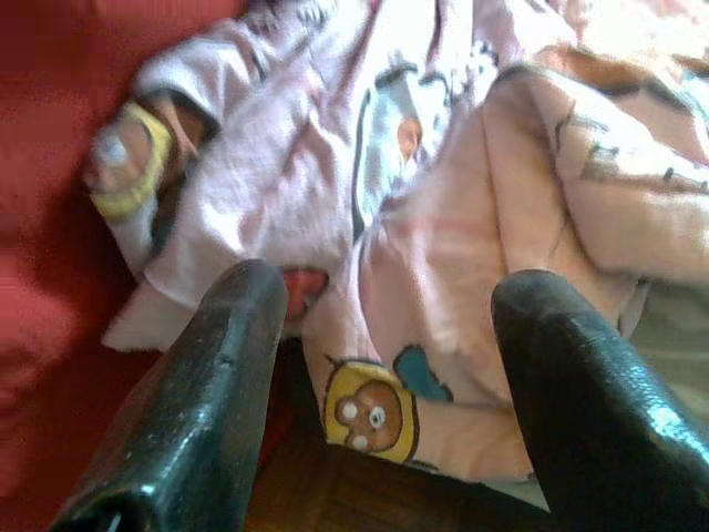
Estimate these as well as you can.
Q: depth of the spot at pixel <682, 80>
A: It's roughly 32.8 cm from the lens.
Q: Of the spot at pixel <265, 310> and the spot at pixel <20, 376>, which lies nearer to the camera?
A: The closer one is the spot at pixel <265, 310>.
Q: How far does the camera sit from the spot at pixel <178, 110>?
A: Estimated at 25.4 cm.
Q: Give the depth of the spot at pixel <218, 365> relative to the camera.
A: Roughly 6.2 cm from the viewpoint.
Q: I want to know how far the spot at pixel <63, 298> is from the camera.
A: 24.6 cm or so.
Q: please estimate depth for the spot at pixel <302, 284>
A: That's 29.4 cm.
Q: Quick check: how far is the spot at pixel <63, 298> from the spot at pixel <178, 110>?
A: 12.3 cm or so.
